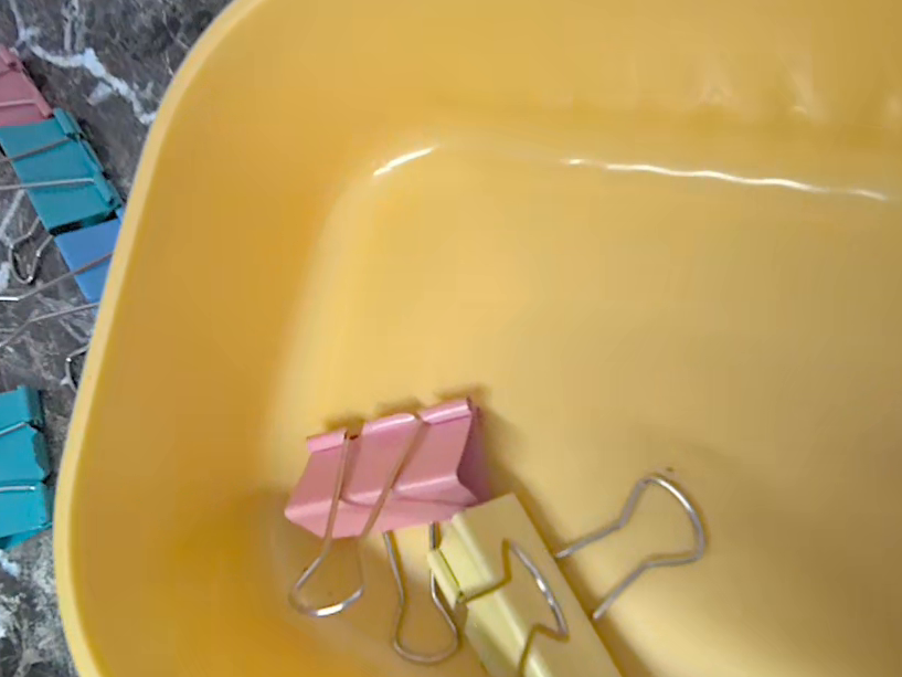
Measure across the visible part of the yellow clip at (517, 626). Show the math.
Real span ≈ 2.6 cm
Opposite edges: (476, 651), (573, 593)
Apparent span = √((573 - 476)² + (651 - 593)²) = 113 px
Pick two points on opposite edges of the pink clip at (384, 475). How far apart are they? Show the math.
Real span ≈ 2.7 cm
Opposite edges: (372, 420), (396, 529)
Apparent span = √((396 - 372)² + (529 - 420)²) = 112 px
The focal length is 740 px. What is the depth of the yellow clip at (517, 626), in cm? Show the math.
Depth = focal length · real span / apparent span = 740 · 2.6 / 113 = 17.0 cm
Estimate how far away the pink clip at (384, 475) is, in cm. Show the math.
Depth = focal length · real span / apparent span = 740 · 2.7 / 112 = 17.8 cm
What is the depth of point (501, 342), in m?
0.19
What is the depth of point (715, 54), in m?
0.14
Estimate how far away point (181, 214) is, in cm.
17.7
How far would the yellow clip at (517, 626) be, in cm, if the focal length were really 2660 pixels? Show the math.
Depth = focal length · real span / apparent span = 2660 · 2.6 / 113 = 61.2 cm
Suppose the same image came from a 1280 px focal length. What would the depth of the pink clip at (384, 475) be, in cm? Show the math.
Depth = focal length · real span / apparent span = 1280 · 2.7 / 112 = 30.9 cm
